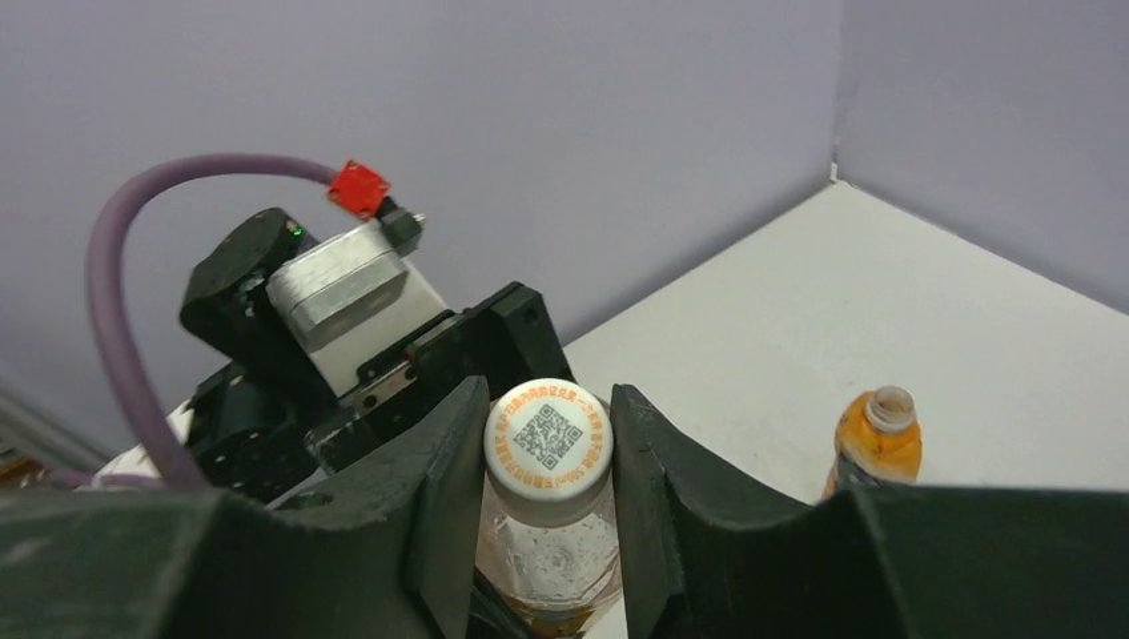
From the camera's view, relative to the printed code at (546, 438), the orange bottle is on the right.
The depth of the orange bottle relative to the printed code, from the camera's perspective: farther.
